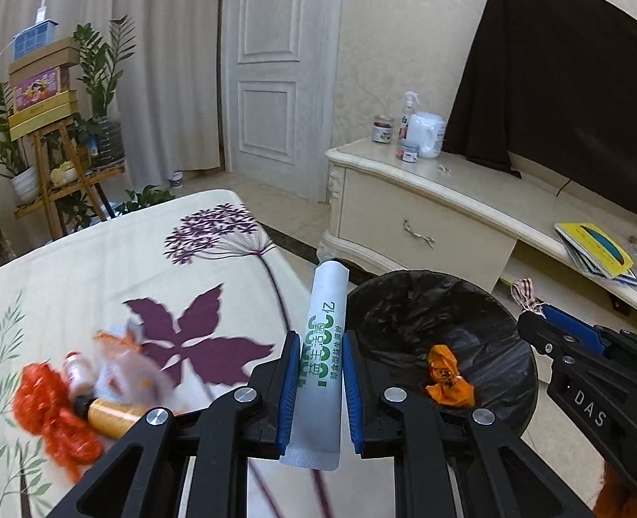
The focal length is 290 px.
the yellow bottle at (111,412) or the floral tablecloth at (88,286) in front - The yellow bottle.
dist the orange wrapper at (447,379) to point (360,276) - 89.6 cm.
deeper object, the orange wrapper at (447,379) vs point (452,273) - Point (452,273).
